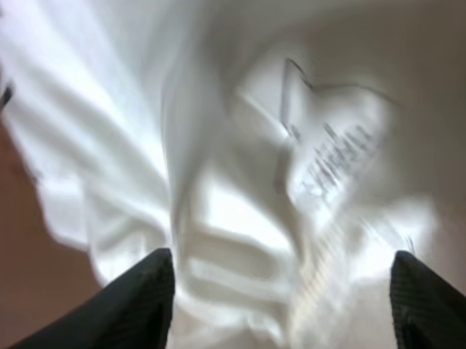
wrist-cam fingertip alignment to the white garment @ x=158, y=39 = Left 5.6 centimeters / up 4.6 centimeters.
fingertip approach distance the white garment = 9.5 centimeters.
